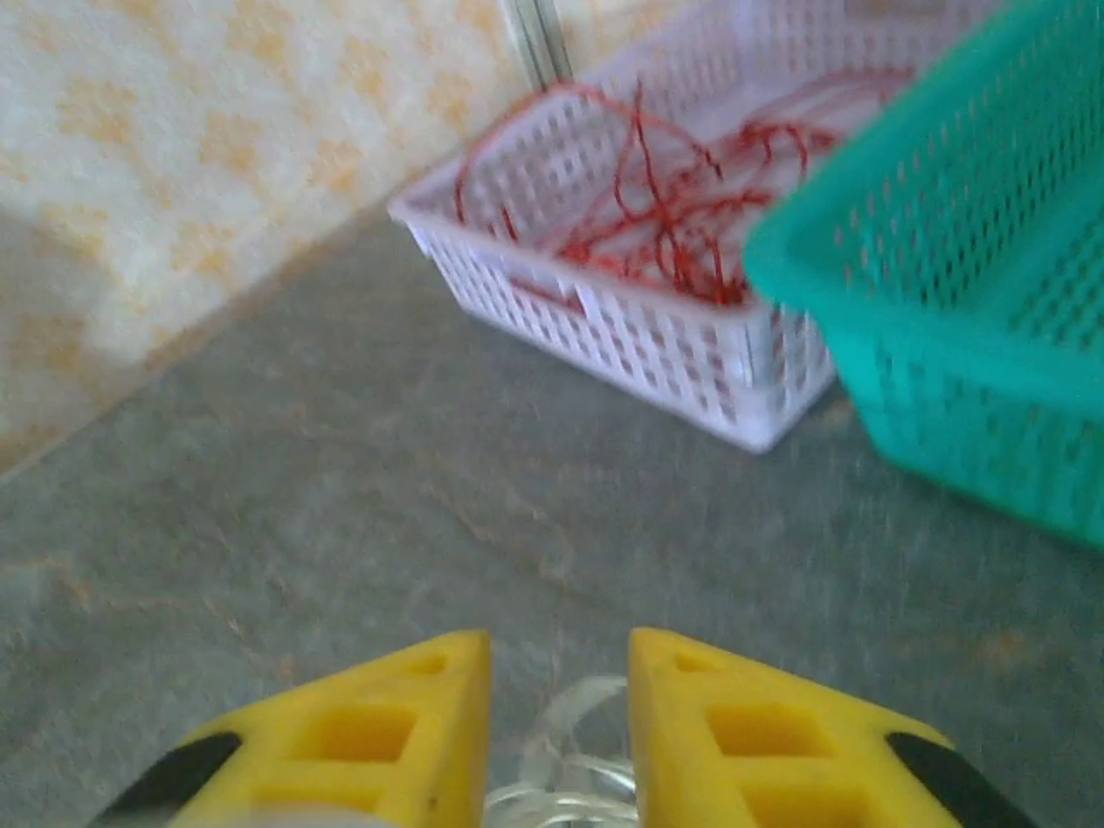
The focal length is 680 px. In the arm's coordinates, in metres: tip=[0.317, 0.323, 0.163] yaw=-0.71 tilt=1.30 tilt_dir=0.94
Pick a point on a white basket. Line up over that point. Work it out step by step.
White basket: at (742, 371)
Where the gripper would land: below the picture
Gap right in the picture: about 0.045 m
Gap up in the picture: about 0.149 m
Picture right, in the arm's axes = (cos(yaw), sin(yaw)) = (cos(-0.71), sin(-0.71)) = (0.758, -0.652)
Picture up, in the arm's axes = (-sin(yaw), cos(yaw)) = (0.652, 0.758)
Move = gap right * picture right + gap up * picture up = 0.045 * (0.758, -0.652) + 0.149 * (0.652, 0.758) = (0.131, 0.084) m
Target = tip + move = (0.317, 0.323) + (0.131, 0.084) = (0.448, 0.407) m
Length of the move = sqrt(0.131^2 + 0.084^2) = 0.156 m
Lined up already (within 0.02 m)? 0.156 >= 0.02, so no
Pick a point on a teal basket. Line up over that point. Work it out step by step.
Teal basket: at (940, 249)
Where the gripper would land: below the picture
Gap right in the picture: about 0.136 m
Gap up in the picture: about 0.202 m
Picture right, in the arm's axes = (cos(yaw), sin(yaw)) = (cos(-0.71), sin(-0.71)) = (0.758, -0.652)
Picture up, in the arm's axes = (-sin(yaw), cos(yaw)) = (0.652, 0.758)
Move = gap right * picture right + gap up * picture up = 0.136 * (0.758, -0.652) + 0.202 * (0.652, 0.758) = (0.235, 0.064) m
Target = tip + move = (0.317, 0.323) + (0.235, 0.064) = (0.552, 0.387) m
Length of the move = sqrt(0.235^2 + 0.064^2) = 0.244 m
Lined up already (within 0.02 m)? 0.244 >= 0.02, so no
